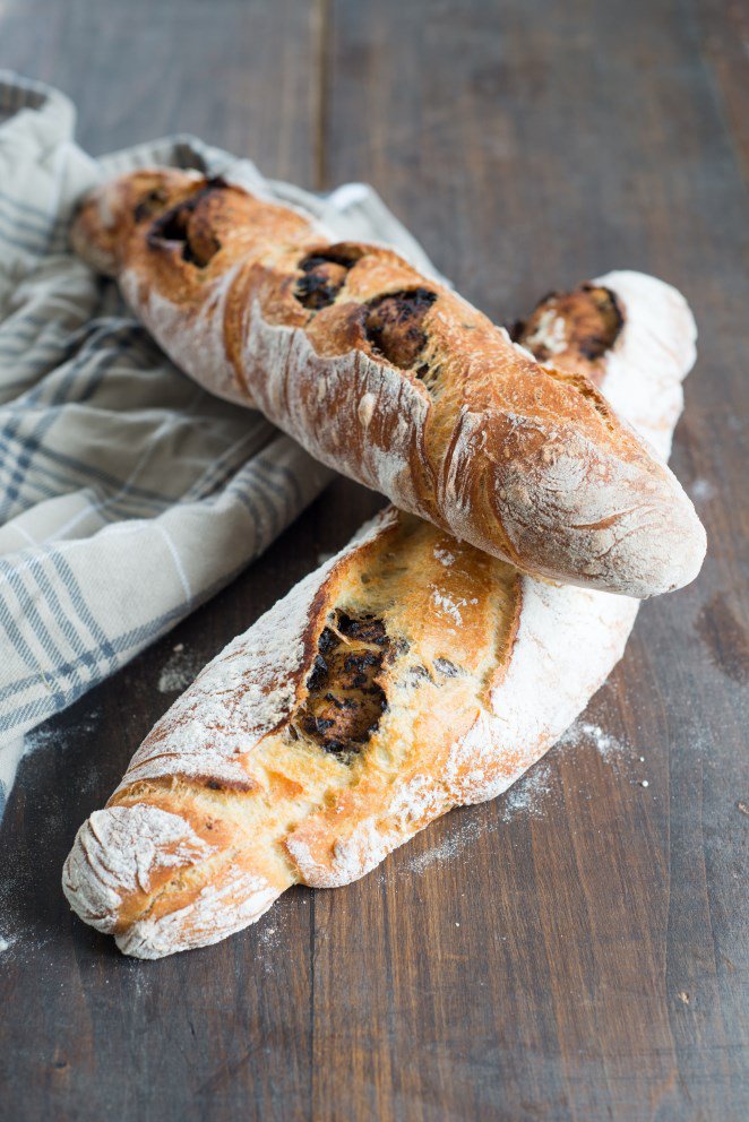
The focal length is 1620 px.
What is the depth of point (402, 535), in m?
0.556
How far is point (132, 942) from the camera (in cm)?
48.5
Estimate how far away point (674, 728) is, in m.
0.556
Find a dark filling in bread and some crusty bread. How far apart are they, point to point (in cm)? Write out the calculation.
Dark filling in bread: pixel (345, 685), depth ≈ 50.7 cm
Crusty bread: pixel (363, 702), depth ≈ 50.5 cm
Gap in the image plane ≈ 0.8 cm
Depth gap = 50.7 - 50.5 = 0.2 cm
Distance = √(gap in the image plane² + depth gap²) = √(0.8² + 0.2²) = 0.8 cm
